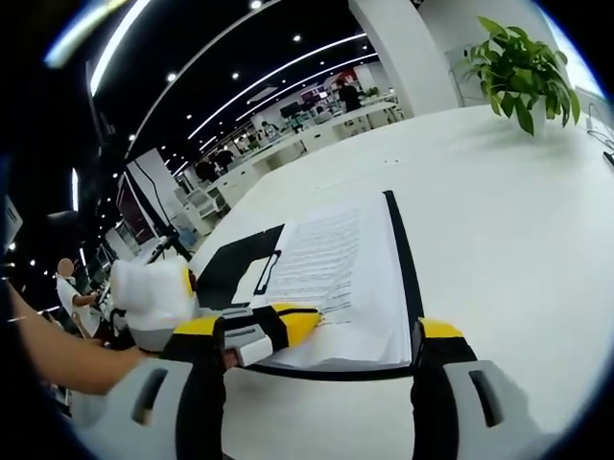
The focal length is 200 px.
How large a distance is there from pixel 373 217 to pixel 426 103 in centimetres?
265.2

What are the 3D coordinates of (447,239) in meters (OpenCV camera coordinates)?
(0.165, 0.005, 0.214)

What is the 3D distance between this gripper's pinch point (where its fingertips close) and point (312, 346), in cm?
7.2

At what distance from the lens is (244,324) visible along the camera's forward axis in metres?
0.185

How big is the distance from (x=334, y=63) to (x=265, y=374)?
7.161 metres

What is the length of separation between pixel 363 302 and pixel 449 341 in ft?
0.346

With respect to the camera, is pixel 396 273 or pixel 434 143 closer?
pixel 396 273

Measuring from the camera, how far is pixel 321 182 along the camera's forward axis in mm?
579

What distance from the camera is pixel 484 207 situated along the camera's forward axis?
21.4cm

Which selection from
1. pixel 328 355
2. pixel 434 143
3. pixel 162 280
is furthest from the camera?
pixel 434 143

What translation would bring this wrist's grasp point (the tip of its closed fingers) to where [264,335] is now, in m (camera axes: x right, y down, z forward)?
(-0.047, 0.024, 0.029)

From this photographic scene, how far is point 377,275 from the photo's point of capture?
21.6 centimetres

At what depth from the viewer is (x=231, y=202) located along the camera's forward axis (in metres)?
2.814

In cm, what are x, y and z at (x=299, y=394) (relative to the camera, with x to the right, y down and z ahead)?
(-1.4, 15.3, 15.1)

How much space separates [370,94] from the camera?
435.9 cm

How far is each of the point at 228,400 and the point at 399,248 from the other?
0.285m

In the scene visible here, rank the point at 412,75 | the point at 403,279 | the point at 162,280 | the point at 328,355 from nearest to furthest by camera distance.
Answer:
the point at 162,280 < the point at 328,355 < the point at 403,279 < the point at 412,75

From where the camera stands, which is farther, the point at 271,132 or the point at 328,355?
the point at 271,132

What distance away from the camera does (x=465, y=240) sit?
198 mm

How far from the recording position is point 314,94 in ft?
13.630

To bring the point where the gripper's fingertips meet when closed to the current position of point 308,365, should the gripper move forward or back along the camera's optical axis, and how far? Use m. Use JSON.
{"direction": "forward", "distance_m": 0.037}

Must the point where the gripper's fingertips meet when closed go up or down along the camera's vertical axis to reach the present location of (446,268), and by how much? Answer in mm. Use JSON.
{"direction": "up", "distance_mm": 25}

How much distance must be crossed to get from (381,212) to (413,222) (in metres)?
0.059

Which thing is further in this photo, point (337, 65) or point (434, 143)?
point (337, 65)

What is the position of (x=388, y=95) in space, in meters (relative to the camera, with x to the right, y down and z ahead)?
(1.847, -3.534, 3.985)

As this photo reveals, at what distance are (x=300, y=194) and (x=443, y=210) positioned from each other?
16.10 inches

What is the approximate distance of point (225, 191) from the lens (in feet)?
8.969
